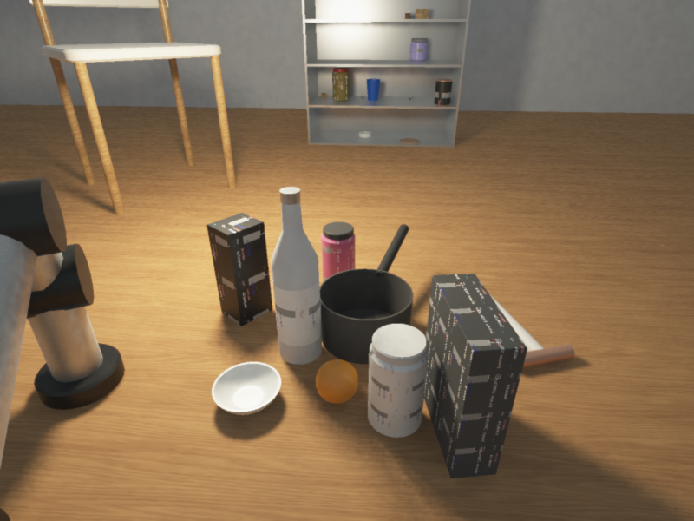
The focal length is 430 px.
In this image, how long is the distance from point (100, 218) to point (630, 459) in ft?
4.612

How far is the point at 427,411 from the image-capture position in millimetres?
655

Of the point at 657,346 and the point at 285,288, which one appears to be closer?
the point at 285,288

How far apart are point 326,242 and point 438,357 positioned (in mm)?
401

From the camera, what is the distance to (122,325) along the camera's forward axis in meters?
0.846

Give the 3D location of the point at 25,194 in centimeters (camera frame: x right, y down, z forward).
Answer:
(-36.6, -7.6, 49.2)

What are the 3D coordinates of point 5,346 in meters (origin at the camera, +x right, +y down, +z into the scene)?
(-0.362, 0.091, 0.458)

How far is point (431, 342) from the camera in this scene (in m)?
0.617

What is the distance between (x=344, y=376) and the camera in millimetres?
642

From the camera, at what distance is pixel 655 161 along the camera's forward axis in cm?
185.0

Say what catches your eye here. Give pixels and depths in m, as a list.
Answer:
- jar (396, 379): 0.555 m
- pot (363, 303): 0.881 m
- box (241, 267): 0.791 m

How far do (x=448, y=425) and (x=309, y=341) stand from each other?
27.0 cm

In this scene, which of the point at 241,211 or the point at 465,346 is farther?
the point at 241,211

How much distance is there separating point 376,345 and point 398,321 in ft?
0.549

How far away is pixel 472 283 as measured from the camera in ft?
1.890

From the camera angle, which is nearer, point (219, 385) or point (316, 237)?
point (219, 385)

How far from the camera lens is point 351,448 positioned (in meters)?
0.598

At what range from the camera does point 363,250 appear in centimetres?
112.3
